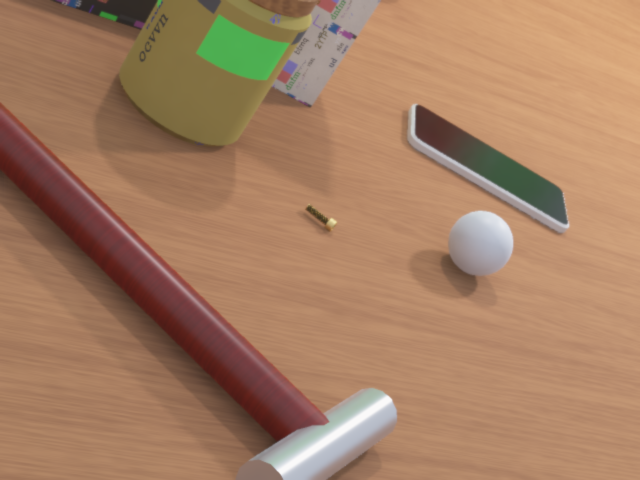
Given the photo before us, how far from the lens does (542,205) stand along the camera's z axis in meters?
1.052

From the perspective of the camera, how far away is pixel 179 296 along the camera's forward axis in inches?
26.00

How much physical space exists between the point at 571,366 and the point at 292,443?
1.055 feet

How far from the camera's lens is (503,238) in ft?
2.904

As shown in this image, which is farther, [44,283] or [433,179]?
[433,179]

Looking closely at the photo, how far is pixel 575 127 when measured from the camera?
1272 mm

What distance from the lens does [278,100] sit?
0.959 meters

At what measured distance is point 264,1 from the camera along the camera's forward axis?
2.579 feet

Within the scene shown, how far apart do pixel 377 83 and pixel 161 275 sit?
18.17 inches

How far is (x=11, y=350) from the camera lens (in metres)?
0.601

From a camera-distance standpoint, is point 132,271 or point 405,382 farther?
point 405,382

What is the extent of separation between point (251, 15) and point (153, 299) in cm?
20.6

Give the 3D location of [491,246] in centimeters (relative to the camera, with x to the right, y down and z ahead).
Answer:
(11.1, 0.4, 88.1)

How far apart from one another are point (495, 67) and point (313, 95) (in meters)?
0.357

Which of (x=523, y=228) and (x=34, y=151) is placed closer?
(x=34, y=151)

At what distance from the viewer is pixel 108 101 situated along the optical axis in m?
0.824

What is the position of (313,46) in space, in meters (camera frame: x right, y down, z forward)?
(-0.005, -0.135, 0.954)
